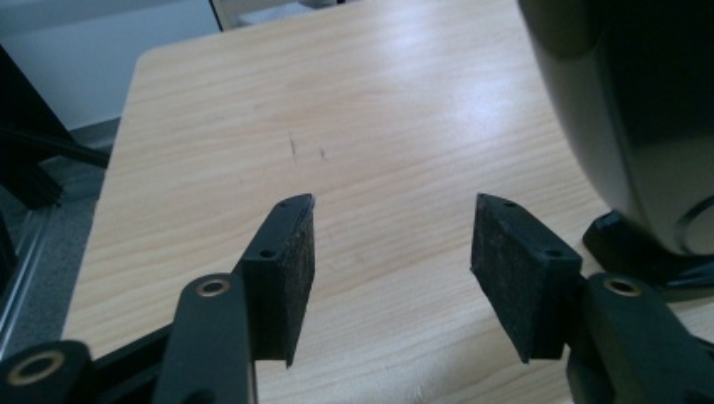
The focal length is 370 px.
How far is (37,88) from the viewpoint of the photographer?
1212 millimetres

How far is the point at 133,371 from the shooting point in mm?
64

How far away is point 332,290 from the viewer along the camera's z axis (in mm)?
201

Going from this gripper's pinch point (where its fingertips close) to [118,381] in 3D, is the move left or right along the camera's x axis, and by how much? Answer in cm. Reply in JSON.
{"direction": "left", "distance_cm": 5.1}

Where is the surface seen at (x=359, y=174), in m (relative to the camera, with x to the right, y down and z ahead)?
(0.001, -0.020, 0.260)

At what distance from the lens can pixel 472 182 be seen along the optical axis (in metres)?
0.243

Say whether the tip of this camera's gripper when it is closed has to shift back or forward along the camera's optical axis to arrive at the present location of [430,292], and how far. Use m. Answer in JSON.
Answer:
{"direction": "forward", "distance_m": 0.079}

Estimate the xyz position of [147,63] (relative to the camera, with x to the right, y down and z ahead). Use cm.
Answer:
(-25.0, -16.5, 43.2)

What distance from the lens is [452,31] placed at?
0.401 m

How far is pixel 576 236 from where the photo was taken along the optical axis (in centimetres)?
20.5

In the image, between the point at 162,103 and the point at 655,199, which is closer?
the point at 655,199

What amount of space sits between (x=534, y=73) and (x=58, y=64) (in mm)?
1468

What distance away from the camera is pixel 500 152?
10.22 inches

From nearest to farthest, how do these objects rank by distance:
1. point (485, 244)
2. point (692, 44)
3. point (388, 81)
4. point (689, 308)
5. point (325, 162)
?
1. point (692, 44)
2. point (485, 244)
3. point (689, 308)
4. point (325, 162)
5. point (388, 81)

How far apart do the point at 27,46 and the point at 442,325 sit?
1.532 m

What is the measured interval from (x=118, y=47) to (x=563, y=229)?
4.789 ft

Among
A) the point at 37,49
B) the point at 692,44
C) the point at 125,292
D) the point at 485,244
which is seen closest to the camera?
the point at 692,44

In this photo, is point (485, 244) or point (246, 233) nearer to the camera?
point (485, 244)

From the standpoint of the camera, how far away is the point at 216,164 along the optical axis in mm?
287

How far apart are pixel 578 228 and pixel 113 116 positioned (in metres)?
1.577

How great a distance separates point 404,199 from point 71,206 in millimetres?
1349

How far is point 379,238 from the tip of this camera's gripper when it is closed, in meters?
0.108

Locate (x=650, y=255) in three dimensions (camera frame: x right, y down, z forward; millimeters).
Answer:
(141, 25, 174)

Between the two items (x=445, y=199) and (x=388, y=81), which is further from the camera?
(x=388, y=81)

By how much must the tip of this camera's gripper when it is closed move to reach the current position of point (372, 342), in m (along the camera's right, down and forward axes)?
(-0.002, 0.061, 0.065)

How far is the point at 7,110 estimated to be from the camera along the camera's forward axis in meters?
1.026
